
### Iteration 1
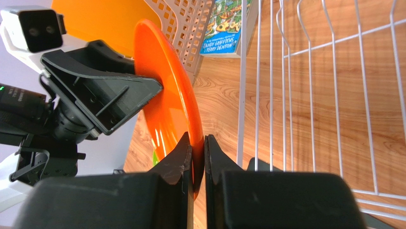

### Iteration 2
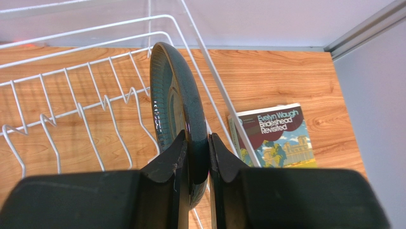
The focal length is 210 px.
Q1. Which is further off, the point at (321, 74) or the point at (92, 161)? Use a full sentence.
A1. Looking at the point at (321, 74) and the point at (92, 161), the one further back is the point at (321, 74).

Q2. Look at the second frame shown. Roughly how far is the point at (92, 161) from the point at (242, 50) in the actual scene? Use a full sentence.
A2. The distance separating the point at (92, 161) and the point at (242, 50) is roughly 311 mm.

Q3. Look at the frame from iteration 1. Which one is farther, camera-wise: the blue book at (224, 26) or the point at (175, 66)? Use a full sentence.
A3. Given the blue book at (224, 26) and the point at (175, 66), the farther one from the lens is the blue book at (224, 26).

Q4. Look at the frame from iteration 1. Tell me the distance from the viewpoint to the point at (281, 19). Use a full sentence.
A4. From the lens, the point at (281, 19) is about 377 mm away.

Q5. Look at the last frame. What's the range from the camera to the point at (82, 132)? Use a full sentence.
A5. The point at (82, 132) appears at a camera distance of 283 mm.

